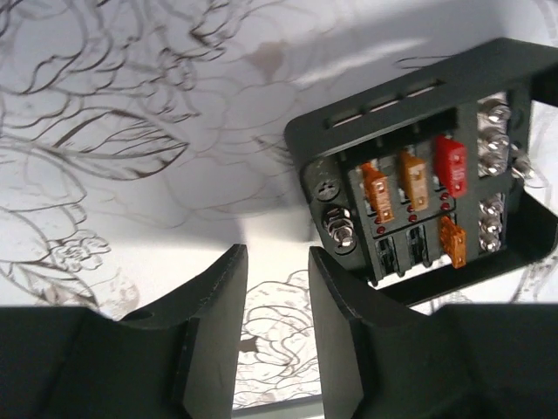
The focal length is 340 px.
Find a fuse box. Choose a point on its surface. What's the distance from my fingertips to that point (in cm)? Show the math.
Where the fingertips would meet: pixel (265, 251), depth ≈ 15.0 cm
Fuse box: pixel (419, 157), depth ≈ 10.8 cm
Forward = object depth - fingertip depth = 10.8 - 15.0 = -4.2 cm
Right of the fingertips ≈ 5.1 cm
Down from the fingertips ≈ -3.5 cm
Straight-line distance = sqrt(forward^2 + right^2 + down^2) = sqrt((-4.2)^2 + 5.1^2 + (-3.5)^2) = 7.5 cm
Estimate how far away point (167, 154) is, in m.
0.125
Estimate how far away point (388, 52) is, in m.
0.116
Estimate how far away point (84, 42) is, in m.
0.101
